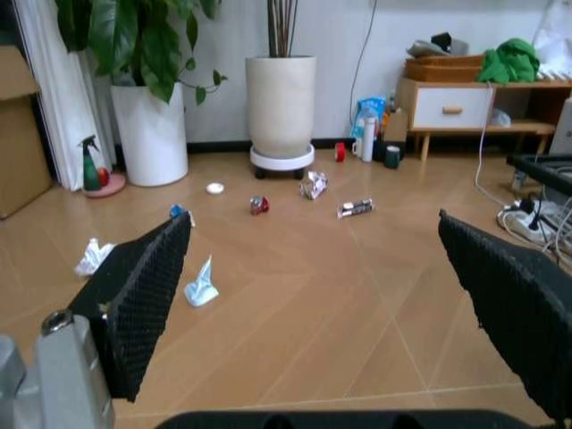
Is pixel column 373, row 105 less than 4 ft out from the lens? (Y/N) N
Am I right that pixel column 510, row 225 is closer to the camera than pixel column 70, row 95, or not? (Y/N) Y
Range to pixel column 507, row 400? The depth of pixel column 507, row 400 is 2.1 ft.
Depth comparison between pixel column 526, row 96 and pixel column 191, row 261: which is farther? Ranking pixel column 526, row 96 and pixel column 191, row 261 by depth, the farther comes out as pixel column 526, row 96.
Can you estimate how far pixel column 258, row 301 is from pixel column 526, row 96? Taking depth into account, pixel column 526, row 96 and pixel column 258, row 301 are 7.6 ft apart.
